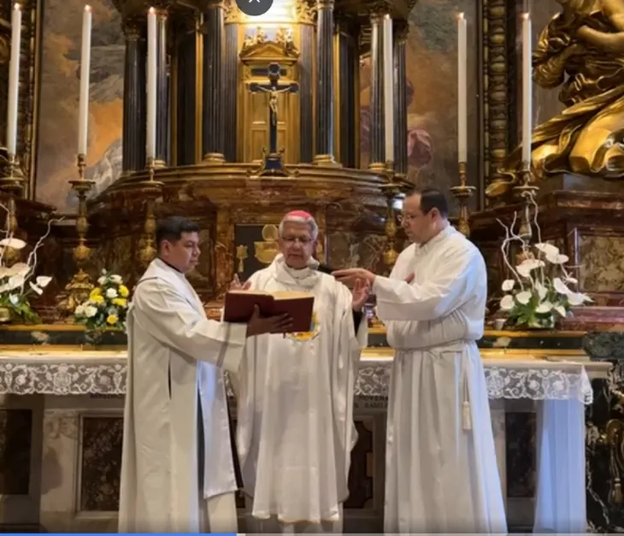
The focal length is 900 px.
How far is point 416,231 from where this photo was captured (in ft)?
15.0

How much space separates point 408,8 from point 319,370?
4.74 metres

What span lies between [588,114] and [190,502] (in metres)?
4.15

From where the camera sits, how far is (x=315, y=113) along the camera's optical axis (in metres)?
7.55

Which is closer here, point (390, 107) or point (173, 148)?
point (390, 107)

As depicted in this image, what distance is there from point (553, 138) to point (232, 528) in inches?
151

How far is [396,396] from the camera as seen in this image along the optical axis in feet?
14.8

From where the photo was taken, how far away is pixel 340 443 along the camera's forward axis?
4.50m

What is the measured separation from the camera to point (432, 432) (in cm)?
437

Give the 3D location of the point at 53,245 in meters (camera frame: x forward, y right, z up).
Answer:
(8.04, -2.32, 0.20)

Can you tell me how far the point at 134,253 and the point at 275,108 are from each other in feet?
5.80

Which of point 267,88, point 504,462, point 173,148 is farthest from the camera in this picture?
point 173,148

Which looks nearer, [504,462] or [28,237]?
[504,462]

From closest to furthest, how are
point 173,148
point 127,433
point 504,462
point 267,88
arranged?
point 127,433, point 504,462, point 267,88, point 173,148

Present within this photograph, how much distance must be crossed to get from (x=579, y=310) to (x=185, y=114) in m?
4.00

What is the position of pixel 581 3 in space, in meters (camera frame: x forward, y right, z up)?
(6.73, 2.03, 1.98)

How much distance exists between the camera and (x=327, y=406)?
4.47 m

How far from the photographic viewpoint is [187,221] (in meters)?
4.27

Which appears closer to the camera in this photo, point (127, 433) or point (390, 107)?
point (127, 433)

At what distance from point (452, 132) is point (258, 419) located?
595cm

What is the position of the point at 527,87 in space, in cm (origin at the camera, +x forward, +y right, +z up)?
(557, 134, 112)

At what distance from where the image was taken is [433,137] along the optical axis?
971 cm

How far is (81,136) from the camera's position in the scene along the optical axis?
5.58 meters
